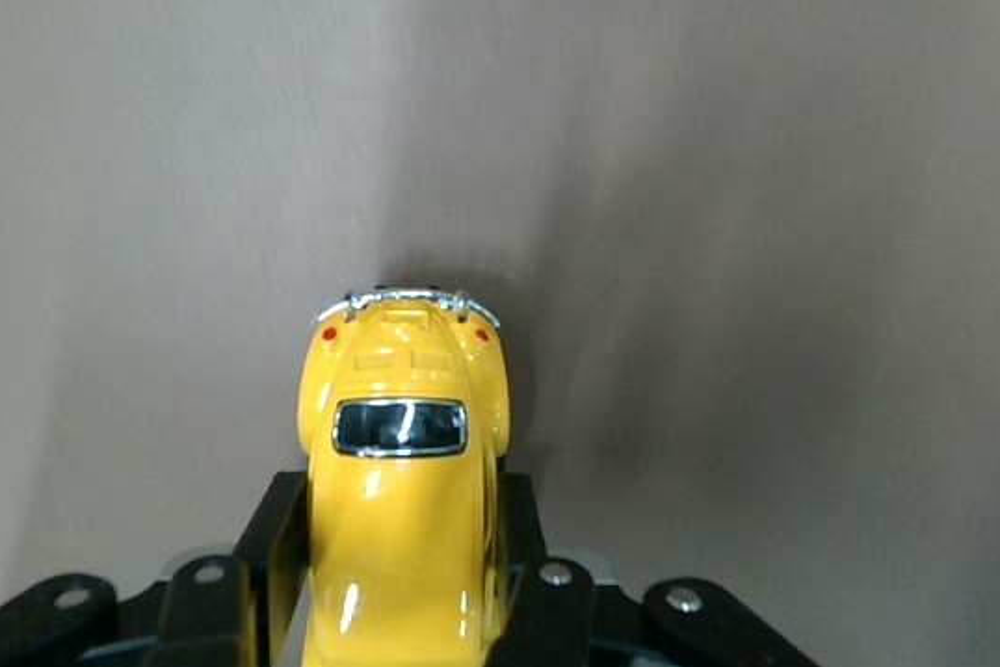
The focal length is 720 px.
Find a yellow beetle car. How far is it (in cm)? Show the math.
Location: (406, 402)
Edge pixels: (309, 483), (495, 483)
Apparent span = 495 - 309 = 186 px
True span ≈ 3.7 cm
Depth = focal length * true span / apparent span = 720 * 3.7 / 186 = 14.3 cm
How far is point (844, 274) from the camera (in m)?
0.175
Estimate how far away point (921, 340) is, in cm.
17.7
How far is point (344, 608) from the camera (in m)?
0.134
